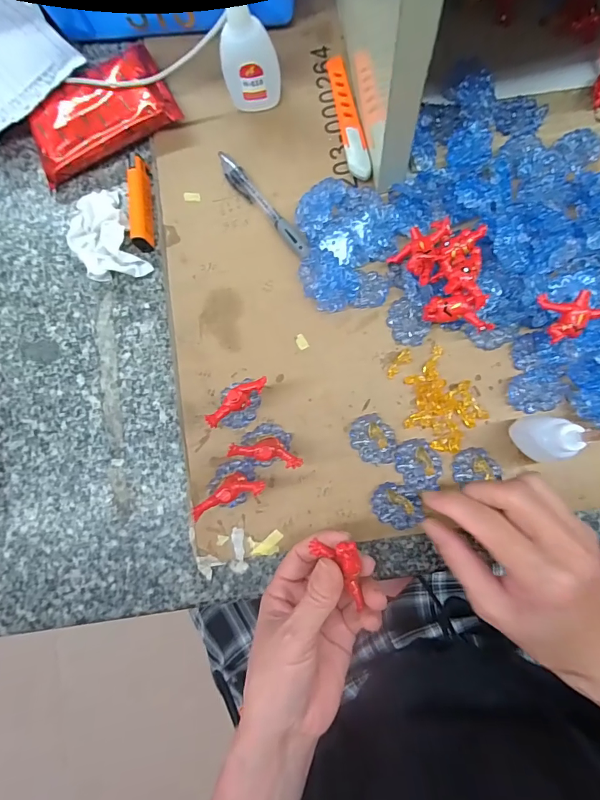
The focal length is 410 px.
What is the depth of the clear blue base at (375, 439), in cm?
31.1
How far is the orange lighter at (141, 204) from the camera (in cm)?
35.8
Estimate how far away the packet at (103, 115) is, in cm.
37.2
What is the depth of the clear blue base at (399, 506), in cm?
30.3
